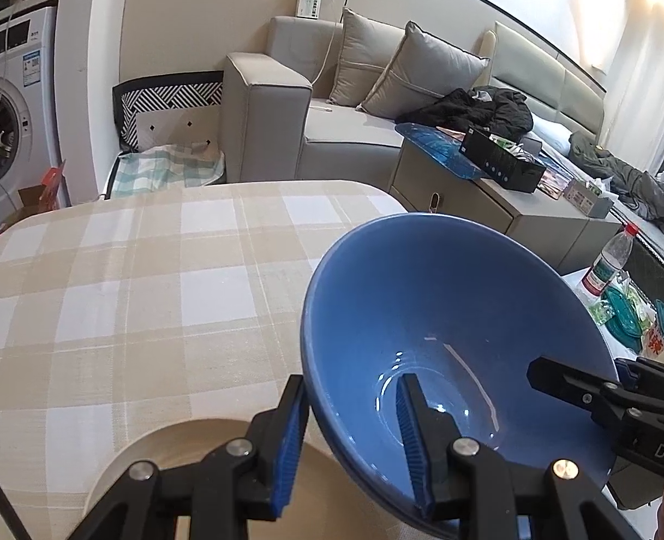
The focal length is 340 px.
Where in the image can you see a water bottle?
(611, 262)

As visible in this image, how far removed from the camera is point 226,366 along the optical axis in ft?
0.90

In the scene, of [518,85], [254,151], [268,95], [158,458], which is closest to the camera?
[158,458]

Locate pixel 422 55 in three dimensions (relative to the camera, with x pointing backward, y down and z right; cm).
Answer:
(-107.5, -84.1, 33.0)

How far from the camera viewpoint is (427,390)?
18.4 centimetres

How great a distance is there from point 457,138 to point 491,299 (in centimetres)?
77.7

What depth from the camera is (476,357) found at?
0.20m

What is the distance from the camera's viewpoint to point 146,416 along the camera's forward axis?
223 mm

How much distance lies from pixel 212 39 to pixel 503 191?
1.40 metres

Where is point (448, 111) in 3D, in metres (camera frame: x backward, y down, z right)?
(-1.182, -0.646, 0.453)

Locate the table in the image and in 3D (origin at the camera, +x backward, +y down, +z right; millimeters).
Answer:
[112,289], at (-308, 16, -241)

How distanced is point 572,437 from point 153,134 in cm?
178.1

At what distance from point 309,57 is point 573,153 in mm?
1562

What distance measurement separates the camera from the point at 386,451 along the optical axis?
0.467ft

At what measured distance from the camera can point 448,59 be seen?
3.655 feet

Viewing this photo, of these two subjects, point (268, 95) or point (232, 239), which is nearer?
point (232, 239)

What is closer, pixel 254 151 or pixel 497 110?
pixel 254 151

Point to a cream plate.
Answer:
(183, 458)

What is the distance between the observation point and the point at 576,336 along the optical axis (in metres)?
0.16

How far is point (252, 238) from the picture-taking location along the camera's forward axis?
16.25 inches
